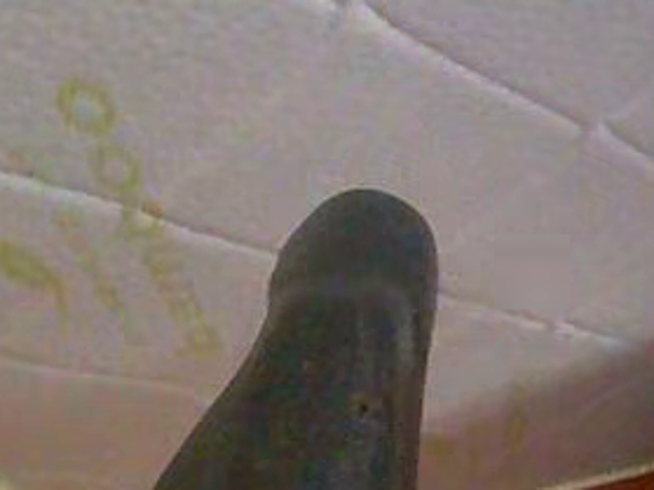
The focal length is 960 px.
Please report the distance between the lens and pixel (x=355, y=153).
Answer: 317 millimetres.
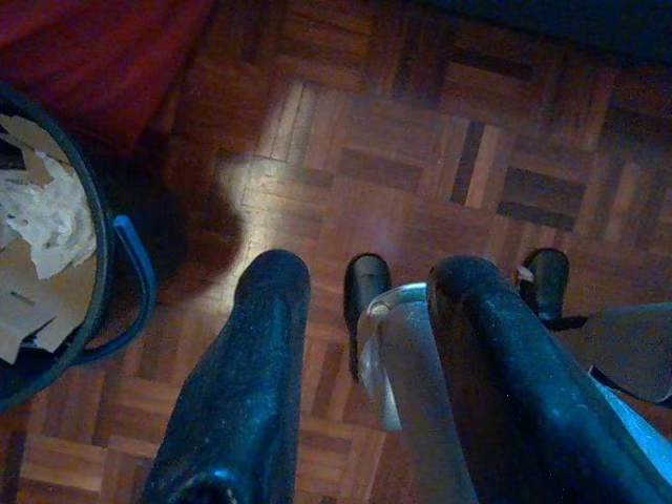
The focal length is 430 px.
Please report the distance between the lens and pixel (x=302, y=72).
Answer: 628 millimetres.
